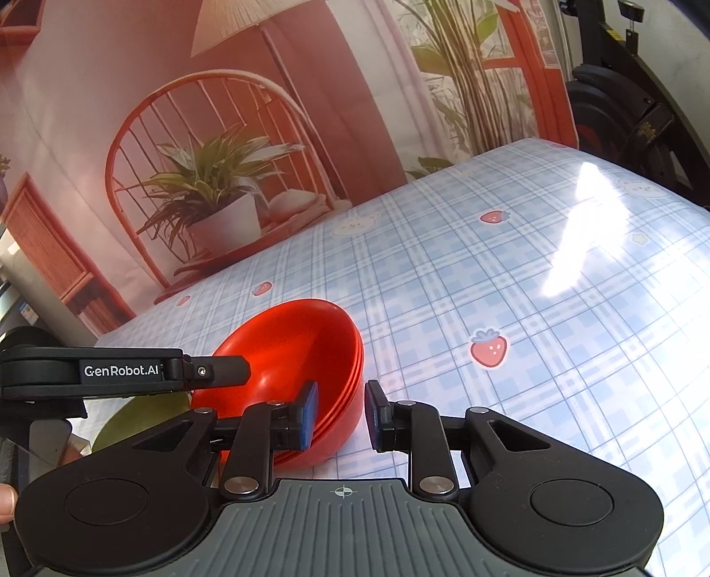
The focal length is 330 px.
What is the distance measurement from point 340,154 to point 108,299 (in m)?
0.602

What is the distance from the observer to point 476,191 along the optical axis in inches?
13.61

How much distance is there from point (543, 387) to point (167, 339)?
17.22 inches

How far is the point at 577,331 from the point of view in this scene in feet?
0.567

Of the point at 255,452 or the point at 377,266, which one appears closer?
the point at 255,452

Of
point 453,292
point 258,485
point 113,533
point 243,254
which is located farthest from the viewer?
point 243,254

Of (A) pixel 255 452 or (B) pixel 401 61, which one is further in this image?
(B) pixel 401 61

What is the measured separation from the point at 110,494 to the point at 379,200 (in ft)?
1.489

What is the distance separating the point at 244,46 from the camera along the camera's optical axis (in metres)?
0.382

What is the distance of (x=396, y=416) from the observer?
9.8 centimetres

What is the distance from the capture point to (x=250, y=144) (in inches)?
19.38

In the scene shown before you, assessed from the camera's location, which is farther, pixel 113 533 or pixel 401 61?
pixel 401 61

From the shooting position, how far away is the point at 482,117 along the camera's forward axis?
1.584ft

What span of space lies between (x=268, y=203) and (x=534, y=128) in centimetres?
52.1

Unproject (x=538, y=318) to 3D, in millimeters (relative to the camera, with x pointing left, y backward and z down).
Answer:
(-134, -195, 6)

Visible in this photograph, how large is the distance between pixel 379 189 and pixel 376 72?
0.716 feet

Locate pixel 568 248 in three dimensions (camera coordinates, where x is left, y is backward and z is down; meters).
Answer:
(-0.189, -0.223, -0.051)

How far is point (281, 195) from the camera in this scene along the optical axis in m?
0.560

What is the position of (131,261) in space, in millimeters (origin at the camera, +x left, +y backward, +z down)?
(441, -602, -102)

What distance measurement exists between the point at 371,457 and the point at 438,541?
14.9cm

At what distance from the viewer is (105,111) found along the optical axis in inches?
15.72

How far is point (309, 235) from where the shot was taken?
45.5cm

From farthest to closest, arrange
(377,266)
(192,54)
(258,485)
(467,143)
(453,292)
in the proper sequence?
(467,143) > (192,54) > (377,266) > (453,292) > (258,485)
